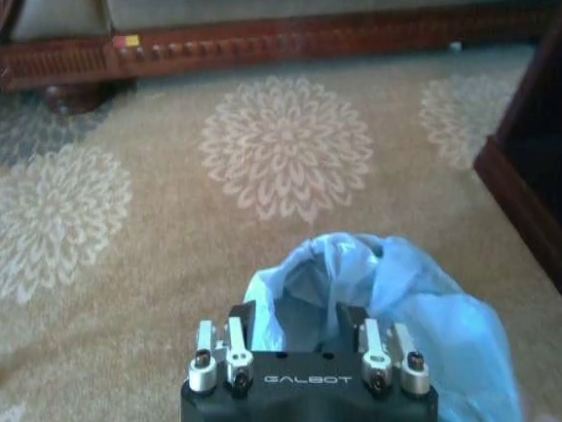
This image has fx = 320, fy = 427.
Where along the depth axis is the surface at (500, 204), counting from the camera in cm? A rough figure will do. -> 73 cm
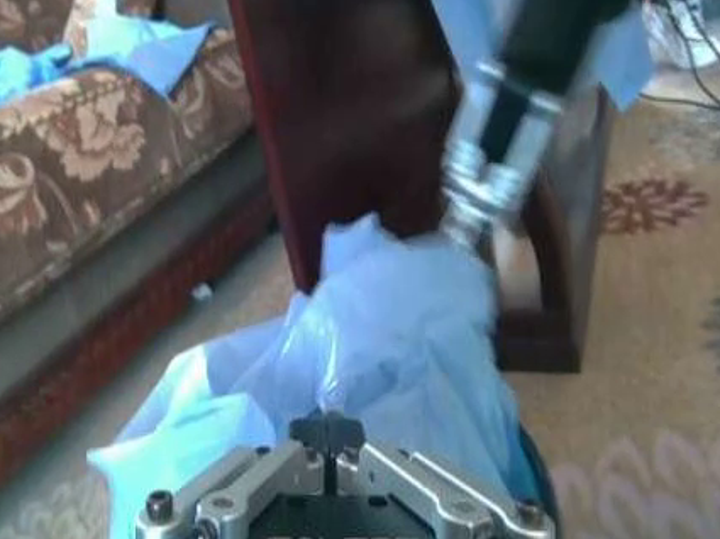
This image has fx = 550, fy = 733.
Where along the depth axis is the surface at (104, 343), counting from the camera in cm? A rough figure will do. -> 98 cm
